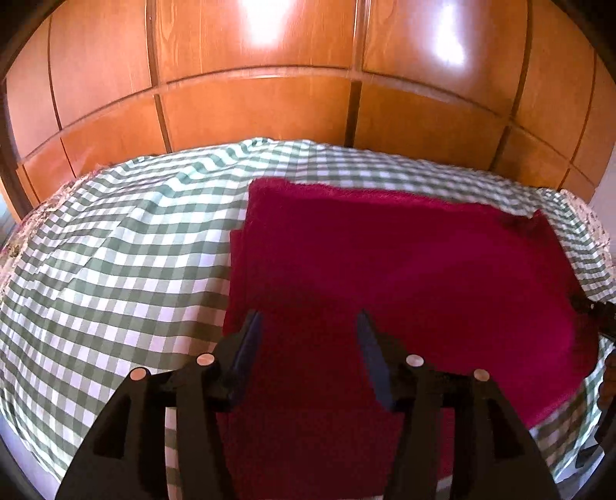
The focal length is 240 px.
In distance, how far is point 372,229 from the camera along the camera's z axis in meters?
0.20

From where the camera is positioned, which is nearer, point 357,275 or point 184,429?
point 184,429

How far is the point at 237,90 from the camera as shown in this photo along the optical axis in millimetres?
345

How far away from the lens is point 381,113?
37.9cm

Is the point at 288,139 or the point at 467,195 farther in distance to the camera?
the point at 288,139

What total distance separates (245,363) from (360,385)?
3.14 inches

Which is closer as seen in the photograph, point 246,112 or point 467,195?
point 467,195

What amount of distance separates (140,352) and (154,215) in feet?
0.55

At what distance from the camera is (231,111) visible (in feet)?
1.25

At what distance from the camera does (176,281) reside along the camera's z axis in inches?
7.62

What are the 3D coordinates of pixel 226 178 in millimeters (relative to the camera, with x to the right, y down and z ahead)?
(-107, -104, 285)

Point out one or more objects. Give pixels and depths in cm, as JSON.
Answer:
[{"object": "wooden panelled wardrobe", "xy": [270, 95], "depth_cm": 36.0}, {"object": "green-and-white checked cloth", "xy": [116, 261], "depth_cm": 19.9}, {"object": "dark red garment", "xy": [404, 276], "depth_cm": 17.6}]

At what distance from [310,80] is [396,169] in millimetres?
225

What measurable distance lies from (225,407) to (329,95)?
0.46 meters

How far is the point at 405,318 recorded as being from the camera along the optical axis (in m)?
0.16

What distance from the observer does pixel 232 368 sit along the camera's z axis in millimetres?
75

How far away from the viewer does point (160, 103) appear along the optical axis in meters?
0.34

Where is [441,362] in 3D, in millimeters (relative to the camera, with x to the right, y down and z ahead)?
(92, 72, 135)
